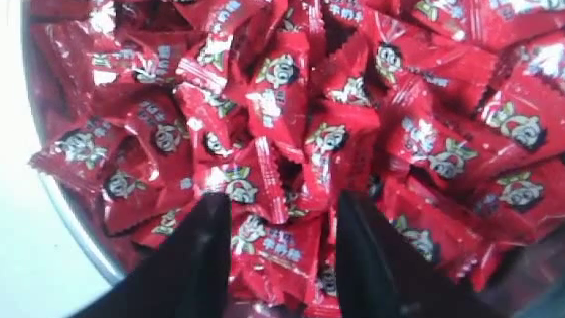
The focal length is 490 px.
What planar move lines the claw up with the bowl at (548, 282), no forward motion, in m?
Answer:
0.073 right; 0.026 down
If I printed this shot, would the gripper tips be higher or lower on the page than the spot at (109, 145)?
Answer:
lower
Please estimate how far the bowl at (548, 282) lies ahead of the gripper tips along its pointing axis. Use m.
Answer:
0.010
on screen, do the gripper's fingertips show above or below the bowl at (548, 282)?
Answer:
above
